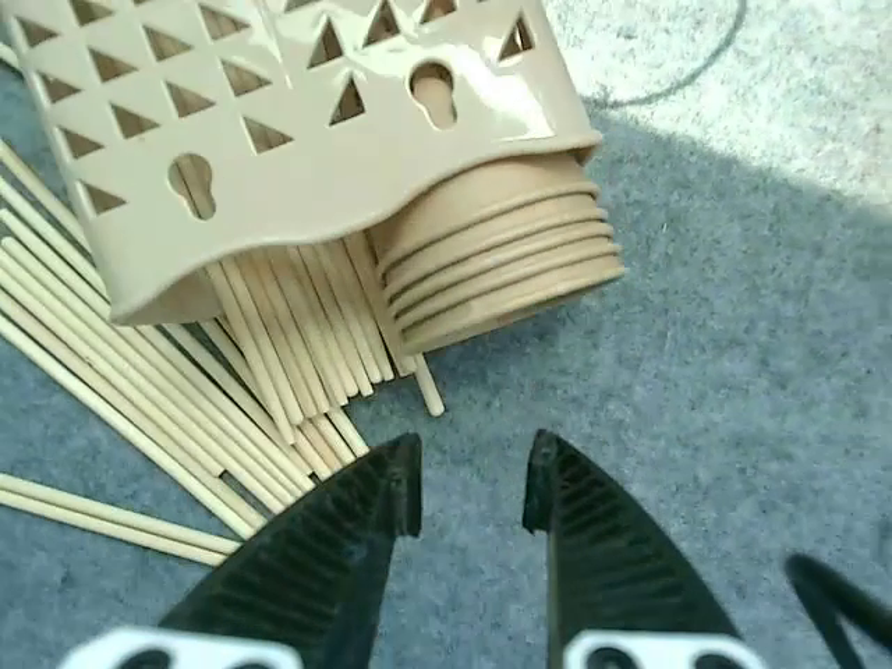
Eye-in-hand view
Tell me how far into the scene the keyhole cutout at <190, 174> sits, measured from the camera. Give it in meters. 0.171 m
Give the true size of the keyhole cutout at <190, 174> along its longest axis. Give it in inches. 0.6 in
